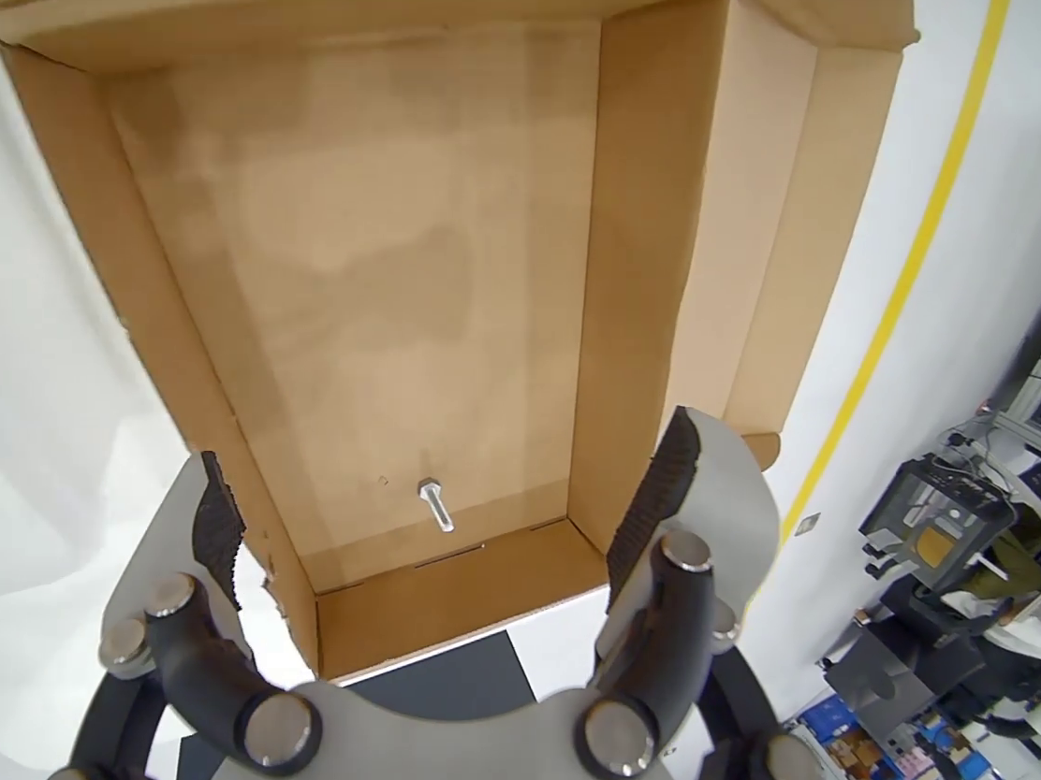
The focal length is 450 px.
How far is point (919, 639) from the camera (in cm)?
283.4
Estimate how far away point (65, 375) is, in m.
0.20
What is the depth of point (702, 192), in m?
0.17
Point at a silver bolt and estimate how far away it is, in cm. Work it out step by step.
Position in the image: (433, 503)
Endpoints: (426, 479), (442, 531)
Span in pixels = sqrt((442 - 426)^2 + (531 - 479)^2) = 54 px
Real span ≈ 3.4 cm
Depth = focal length * real span / span in pixels = 450 * 3.4 / 54 = 28.3 cm
